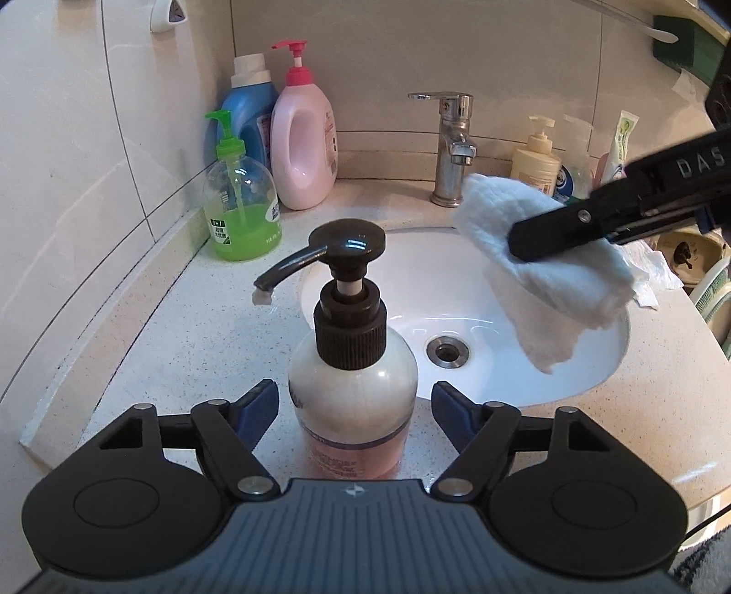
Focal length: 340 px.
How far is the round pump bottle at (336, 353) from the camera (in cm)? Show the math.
True size: about 4.6 cm
Endpoints: (290, 365), (401, 338)
Size in pixels = sqrt((401 - 290)^2 + (365 - 338)^2) = 114 px
Depth = focal length * true size / size in pixels = 340 * 4.6 / 114 = 13.7 cm
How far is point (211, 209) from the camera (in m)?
0.330
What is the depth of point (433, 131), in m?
0.485
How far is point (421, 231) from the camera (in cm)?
44.6
